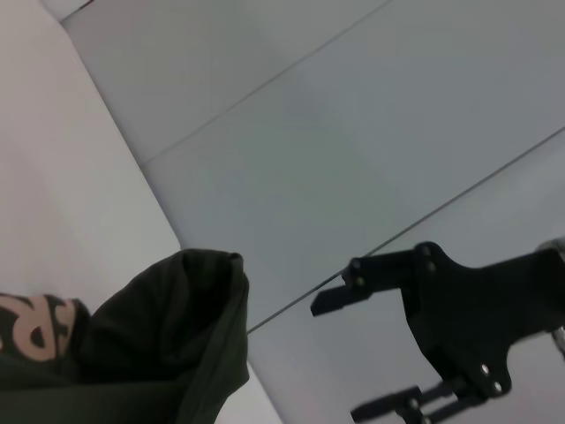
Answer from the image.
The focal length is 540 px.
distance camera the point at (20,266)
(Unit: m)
0.423 meters
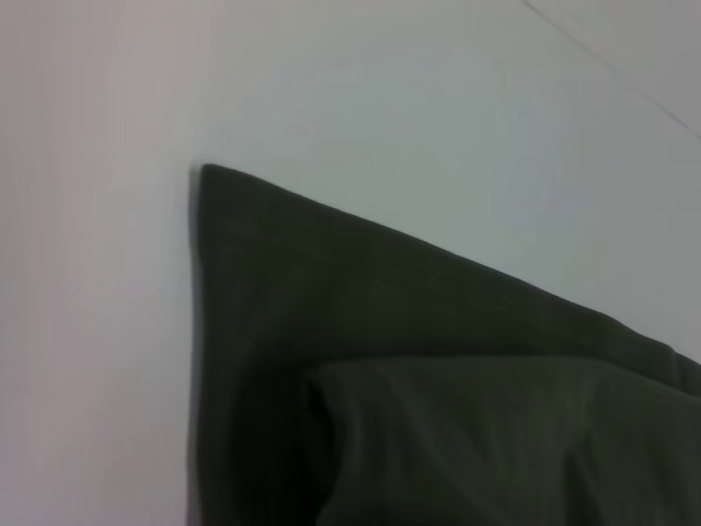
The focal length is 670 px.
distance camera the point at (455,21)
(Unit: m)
0.318 meters
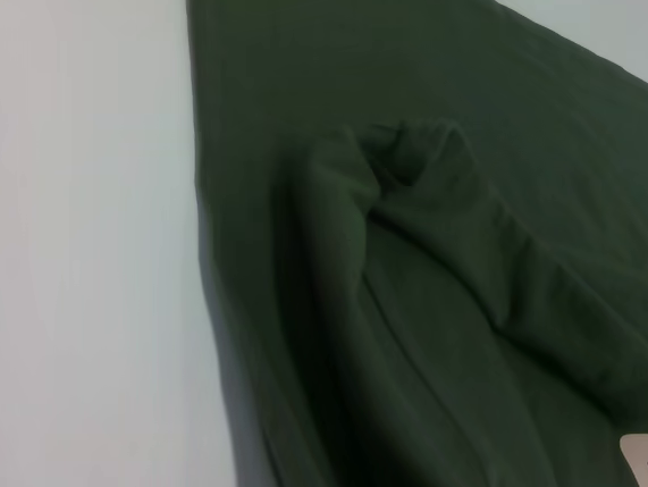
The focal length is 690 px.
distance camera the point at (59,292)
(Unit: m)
0.198 meters
